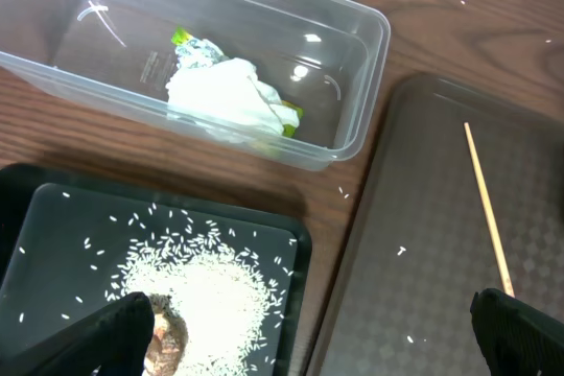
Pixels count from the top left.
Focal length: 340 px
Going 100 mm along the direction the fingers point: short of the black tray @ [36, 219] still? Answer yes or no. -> yes
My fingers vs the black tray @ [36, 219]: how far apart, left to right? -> 254 mm to the left
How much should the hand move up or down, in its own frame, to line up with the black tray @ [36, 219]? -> 89 mm down
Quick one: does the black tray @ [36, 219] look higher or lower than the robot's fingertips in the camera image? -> higher
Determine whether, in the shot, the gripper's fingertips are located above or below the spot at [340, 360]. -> above
